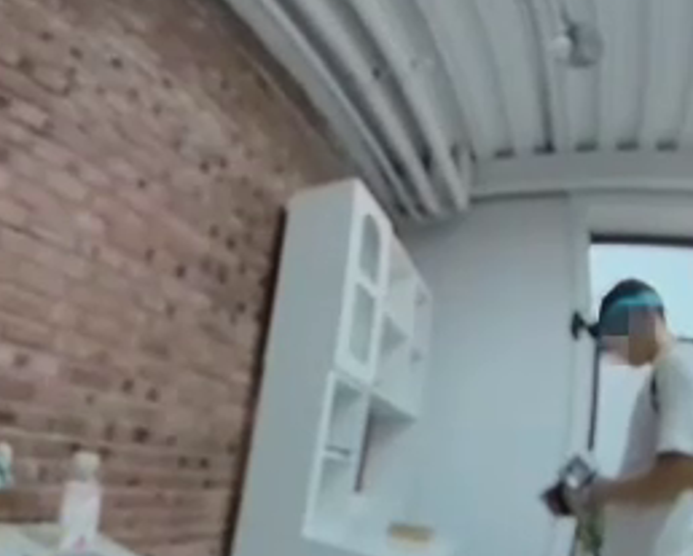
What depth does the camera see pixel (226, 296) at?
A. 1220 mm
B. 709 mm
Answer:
A
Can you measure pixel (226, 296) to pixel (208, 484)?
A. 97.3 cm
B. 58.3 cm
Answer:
B
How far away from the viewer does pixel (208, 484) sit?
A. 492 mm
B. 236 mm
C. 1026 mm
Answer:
C
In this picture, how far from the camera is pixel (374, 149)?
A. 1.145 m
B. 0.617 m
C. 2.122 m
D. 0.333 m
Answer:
C
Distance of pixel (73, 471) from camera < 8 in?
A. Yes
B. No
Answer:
B
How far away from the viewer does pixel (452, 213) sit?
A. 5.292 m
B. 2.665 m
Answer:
B
